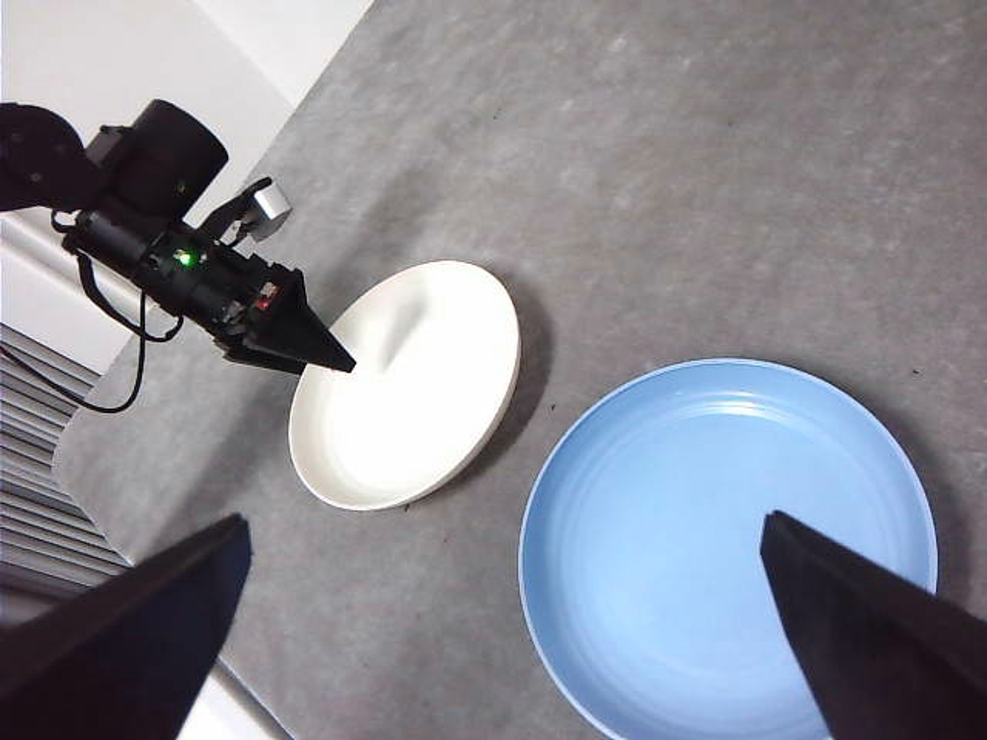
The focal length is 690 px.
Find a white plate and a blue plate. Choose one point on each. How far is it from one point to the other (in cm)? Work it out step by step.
White plate: at (407, 386), depth ≈ 52.3 cm
Blue plate: at (725, 540), depth ≈ 35.5 cm
Offset across the image ≈ 20.0 cm
Depth offset = 52.3 − 35.5 = 16.8 cm
Total distance = √(offset across the image² + depth offset²) = √(20.0² + 16.8²) = 26.1 cm
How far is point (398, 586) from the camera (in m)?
0.445
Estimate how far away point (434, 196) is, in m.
0.631
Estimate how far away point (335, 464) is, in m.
0.511
